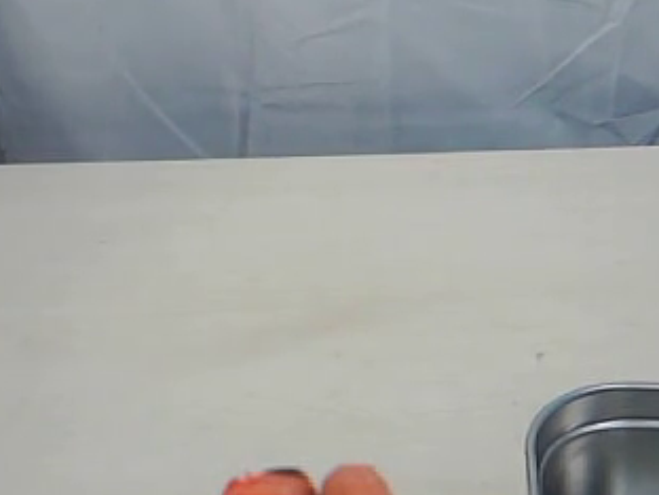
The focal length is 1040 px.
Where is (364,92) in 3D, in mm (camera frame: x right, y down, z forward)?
(25, -110, 743)

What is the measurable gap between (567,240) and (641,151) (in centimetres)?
13.1

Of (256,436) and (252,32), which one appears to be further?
(252,32)

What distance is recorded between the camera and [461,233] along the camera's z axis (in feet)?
1.939

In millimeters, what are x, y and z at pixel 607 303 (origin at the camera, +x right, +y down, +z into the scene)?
(138, 28, 521)

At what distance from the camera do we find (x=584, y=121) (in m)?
0.744

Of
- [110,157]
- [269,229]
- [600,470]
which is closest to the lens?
[600,470]

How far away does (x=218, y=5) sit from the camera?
2.368ft

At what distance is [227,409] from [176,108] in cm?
35.5

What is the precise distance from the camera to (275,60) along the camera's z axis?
2.421 feet

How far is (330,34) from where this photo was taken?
0.726 m

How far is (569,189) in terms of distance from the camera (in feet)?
2.071

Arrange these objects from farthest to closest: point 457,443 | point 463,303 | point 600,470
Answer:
1. point 463,303
2. point 457,443
3. point 600,470

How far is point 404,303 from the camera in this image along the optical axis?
53.0cm

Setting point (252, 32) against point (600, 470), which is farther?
point (252, 32)

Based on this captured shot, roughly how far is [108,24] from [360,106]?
18.7cm

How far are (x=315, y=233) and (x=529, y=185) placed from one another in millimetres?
139

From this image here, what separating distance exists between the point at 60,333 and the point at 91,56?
0.963ft

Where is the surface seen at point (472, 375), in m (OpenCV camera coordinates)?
(0.065, 0.059, 0.475)

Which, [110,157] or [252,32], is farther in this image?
[110,157]

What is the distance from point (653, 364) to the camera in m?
0.475

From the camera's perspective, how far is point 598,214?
1.977ft

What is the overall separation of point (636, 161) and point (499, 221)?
0.117 metres
